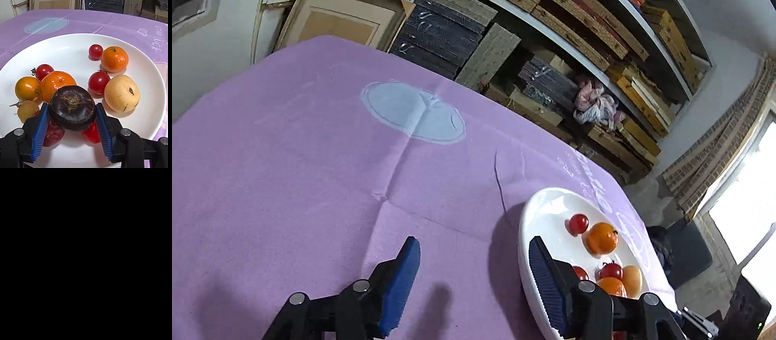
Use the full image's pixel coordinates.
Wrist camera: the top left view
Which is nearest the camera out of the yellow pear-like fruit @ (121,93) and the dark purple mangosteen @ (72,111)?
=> dark purple mangosteen
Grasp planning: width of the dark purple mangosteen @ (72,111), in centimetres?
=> 4.2
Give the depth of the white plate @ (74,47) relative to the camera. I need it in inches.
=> 11.0
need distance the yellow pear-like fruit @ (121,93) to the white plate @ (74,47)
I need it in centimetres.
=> 16.3
